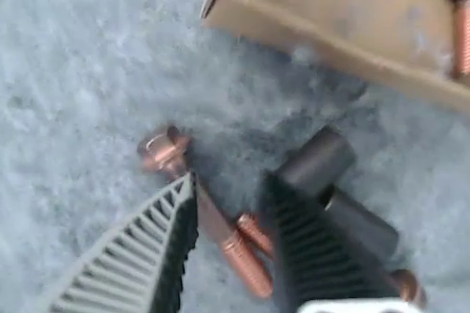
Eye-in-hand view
how long is the thing, the copper threaded shaft located at column 246, row 264
About 1.0 inches
please estimate depth for the copper-coloured hex-head bolt located at column 412, row 292
About 6.2 inches
Taking depth into account, what's the distance between the copper-coloured hex-head bolt located at column 412, row 292 and the copper threaded shaft located at column 246, row 264?
About 2.5 inches
